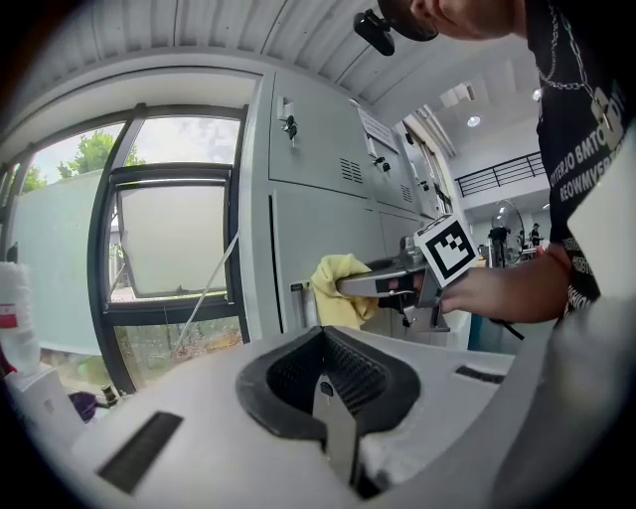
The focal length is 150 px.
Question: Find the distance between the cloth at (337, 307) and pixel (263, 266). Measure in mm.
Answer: 128 millimetres

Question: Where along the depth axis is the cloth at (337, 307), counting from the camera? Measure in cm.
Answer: 22.0 centimetres

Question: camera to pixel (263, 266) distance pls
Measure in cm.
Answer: 22.0 centimetres

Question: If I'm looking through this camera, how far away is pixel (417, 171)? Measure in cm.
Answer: 59.7 centimetres

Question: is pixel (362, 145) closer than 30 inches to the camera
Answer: Yes

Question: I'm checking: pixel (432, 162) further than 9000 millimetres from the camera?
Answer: No

